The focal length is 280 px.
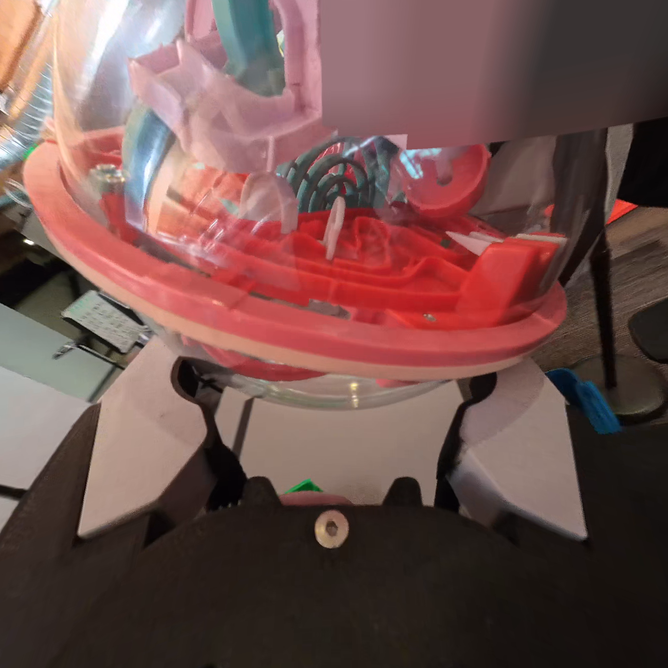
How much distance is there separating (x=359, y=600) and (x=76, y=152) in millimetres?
104

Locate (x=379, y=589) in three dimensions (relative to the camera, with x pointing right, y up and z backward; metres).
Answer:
(0.007, -0.039, -0.042)

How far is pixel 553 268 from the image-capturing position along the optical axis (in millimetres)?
67

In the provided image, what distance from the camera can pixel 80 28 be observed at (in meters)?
0.056

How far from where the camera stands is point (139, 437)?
69mm

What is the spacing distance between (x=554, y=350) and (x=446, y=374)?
1.292 meters

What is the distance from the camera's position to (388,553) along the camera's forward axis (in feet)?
0.152

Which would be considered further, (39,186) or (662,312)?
(662,312)

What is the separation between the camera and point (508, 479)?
0.060 metres

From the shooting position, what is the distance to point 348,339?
0.054 metres

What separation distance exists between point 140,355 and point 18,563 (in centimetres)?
5.9

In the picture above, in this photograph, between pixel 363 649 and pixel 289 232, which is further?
pixel 289 232

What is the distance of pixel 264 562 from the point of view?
45 mm

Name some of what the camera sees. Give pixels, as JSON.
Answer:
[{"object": "red ring", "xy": [289, 325]}]

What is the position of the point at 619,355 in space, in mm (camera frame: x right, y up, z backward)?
(941, -70, -923)

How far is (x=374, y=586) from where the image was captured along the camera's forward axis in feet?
0.140

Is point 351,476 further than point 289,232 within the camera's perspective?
Yes

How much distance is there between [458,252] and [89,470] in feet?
0.314
